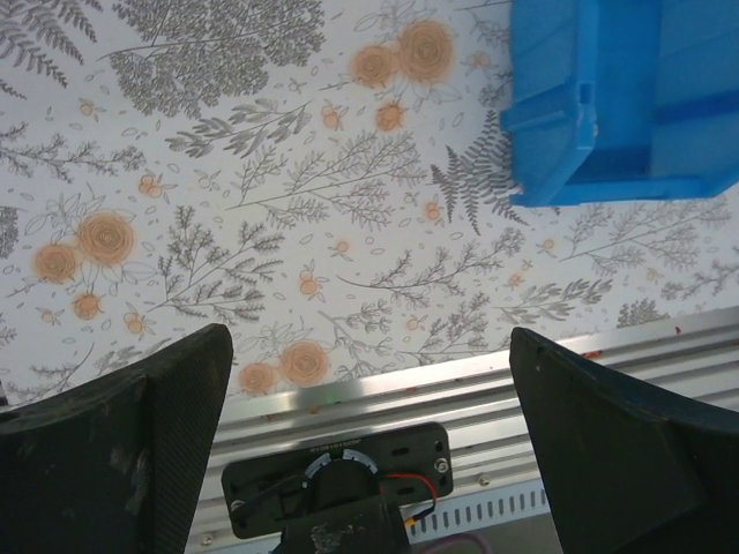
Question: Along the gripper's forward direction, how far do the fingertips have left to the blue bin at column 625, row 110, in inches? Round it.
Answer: 11 inches

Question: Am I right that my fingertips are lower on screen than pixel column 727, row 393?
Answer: no

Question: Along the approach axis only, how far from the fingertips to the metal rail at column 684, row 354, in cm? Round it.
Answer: 15 centimeters

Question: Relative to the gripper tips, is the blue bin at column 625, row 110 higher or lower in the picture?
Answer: higher

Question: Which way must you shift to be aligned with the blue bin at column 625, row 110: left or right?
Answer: right

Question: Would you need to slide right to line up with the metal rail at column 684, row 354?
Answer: yes

